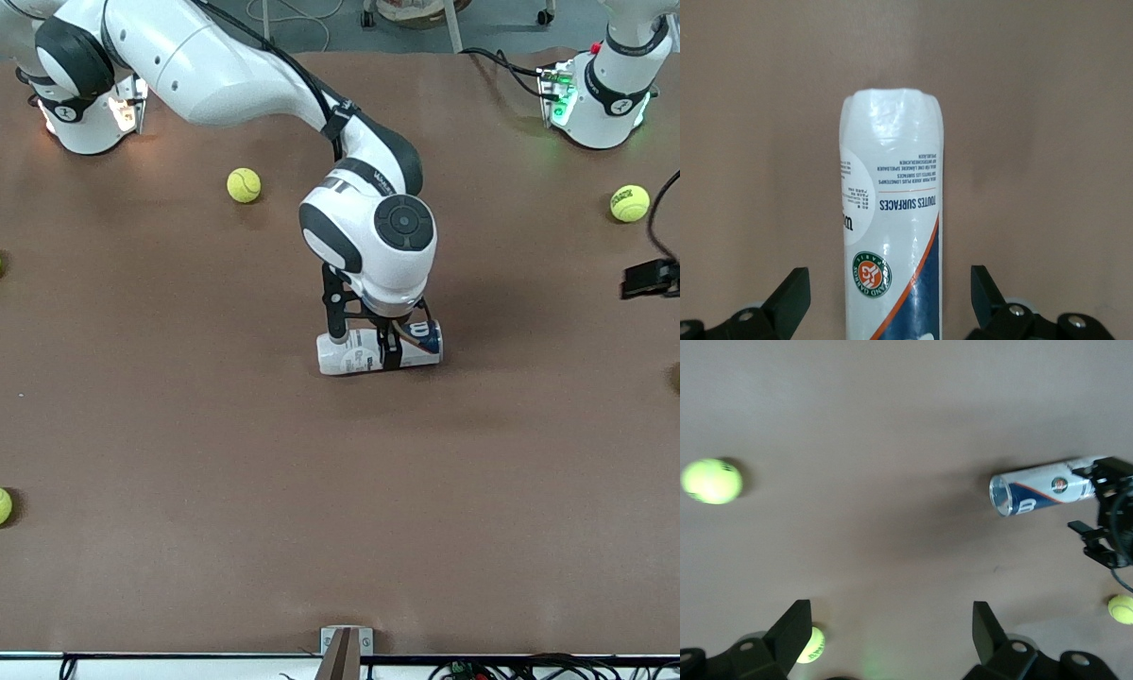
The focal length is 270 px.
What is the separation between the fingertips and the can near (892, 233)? 2.2 cm
